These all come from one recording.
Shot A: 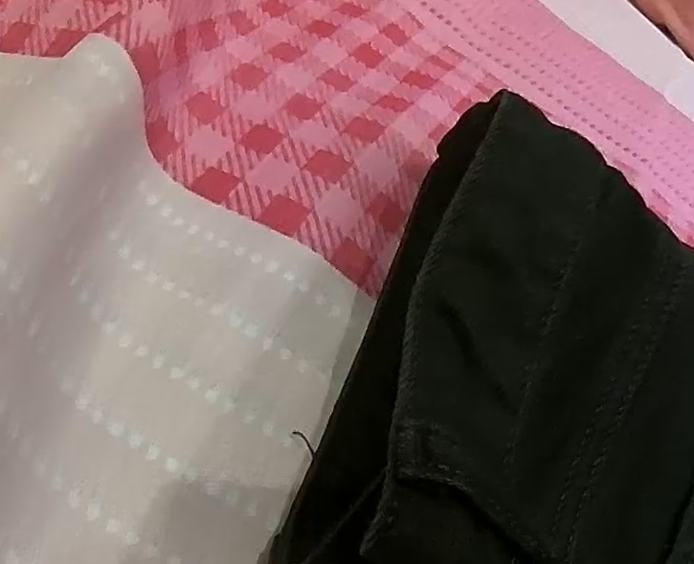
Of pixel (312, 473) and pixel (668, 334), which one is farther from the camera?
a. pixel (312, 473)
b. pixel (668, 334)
b
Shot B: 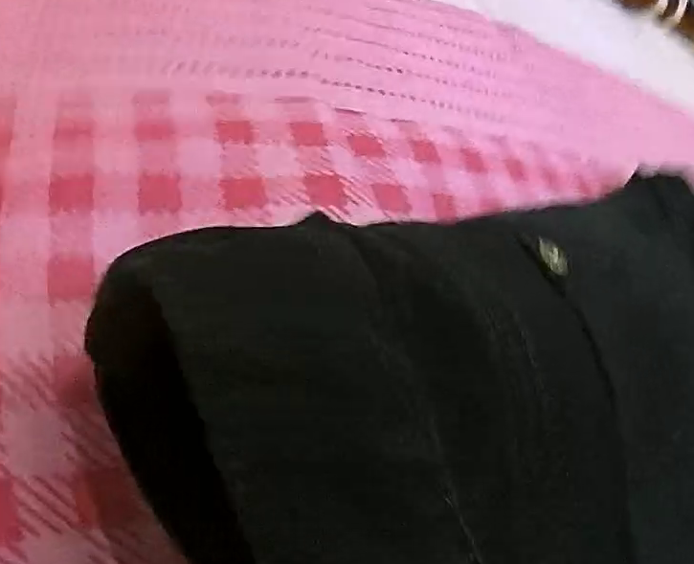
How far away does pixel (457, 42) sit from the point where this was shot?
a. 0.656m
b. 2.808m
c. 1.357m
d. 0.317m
d
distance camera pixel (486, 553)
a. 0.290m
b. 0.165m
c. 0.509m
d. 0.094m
d
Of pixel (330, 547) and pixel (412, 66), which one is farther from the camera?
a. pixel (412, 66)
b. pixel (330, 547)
a
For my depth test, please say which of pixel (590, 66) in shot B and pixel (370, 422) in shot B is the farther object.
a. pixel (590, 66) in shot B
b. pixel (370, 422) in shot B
a
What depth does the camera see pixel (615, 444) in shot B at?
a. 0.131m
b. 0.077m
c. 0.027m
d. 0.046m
a
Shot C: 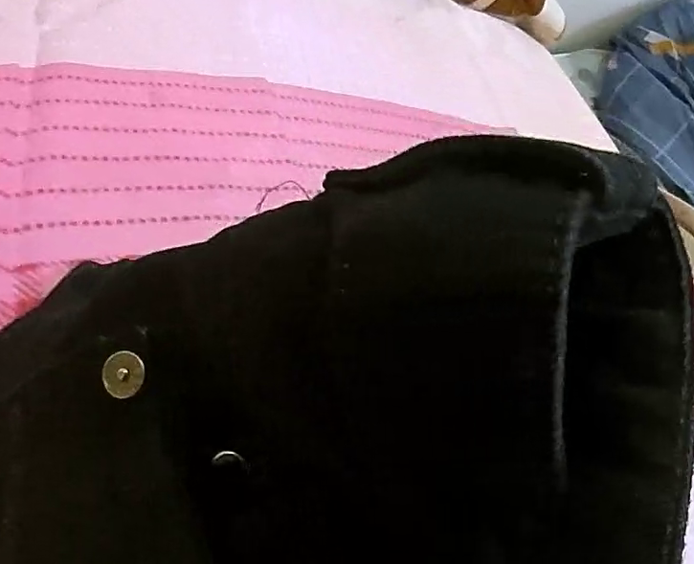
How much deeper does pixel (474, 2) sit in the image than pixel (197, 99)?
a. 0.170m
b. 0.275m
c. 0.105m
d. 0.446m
b
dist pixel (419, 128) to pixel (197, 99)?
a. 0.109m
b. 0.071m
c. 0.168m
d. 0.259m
c
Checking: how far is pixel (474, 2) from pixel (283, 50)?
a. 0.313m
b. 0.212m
a
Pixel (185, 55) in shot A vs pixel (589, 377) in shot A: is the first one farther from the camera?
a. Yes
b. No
a
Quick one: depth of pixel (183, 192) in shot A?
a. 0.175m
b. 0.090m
a
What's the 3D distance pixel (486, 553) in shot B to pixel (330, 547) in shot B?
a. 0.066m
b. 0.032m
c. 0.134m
b
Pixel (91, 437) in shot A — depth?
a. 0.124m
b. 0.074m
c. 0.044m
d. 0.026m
a
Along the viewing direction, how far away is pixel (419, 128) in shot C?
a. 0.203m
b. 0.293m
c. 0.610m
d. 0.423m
d
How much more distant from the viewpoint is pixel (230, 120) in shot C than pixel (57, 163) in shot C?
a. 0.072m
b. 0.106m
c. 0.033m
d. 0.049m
a
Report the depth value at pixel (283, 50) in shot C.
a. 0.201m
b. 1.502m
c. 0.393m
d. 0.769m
c
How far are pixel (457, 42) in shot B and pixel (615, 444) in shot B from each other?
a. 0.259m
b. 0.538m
a
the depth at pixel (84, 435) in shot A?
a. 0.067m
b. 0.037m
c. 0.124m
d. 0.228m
c
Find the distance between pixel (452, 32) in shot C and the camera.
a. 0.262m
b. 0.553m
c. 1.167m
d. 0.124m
b
